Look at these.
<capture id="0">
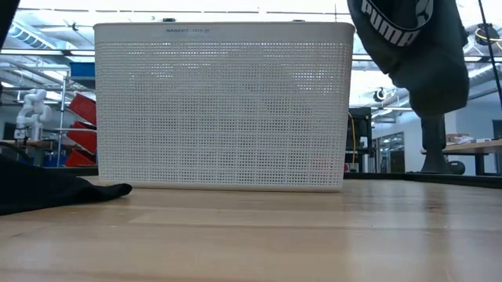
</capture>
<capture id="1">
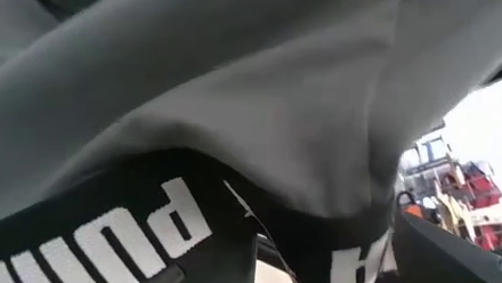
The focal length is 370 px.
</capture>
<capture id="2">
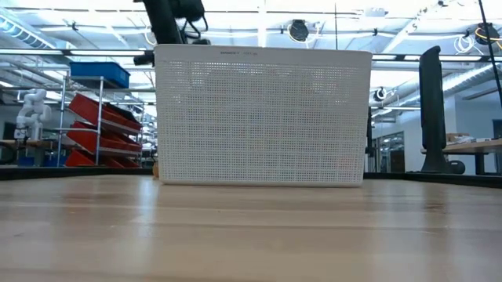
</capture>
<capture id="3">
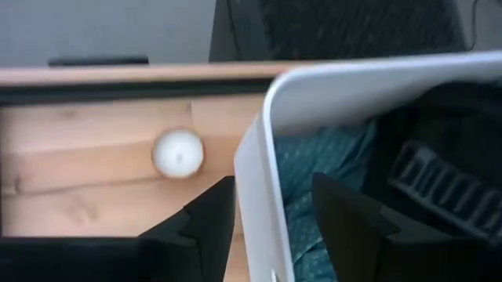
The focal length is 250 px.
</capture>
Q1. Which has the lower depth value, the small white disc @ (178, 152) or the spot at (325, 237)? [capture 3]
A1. the spot at (325, 237)

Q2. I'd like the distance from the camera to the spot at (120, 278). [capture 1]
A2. 10.2 centimeters

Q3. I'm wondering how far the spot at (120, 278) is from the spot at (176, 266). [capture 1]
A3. 4.1 centimeters

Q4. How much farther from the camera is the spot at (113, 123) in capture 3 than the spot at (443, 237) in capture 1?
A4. 21.9 centimeters

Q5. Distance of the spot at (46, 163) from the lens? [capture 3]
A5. 28.1 centimeters

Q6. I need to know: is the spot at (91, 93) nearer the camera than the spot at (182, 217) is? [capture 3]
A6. no

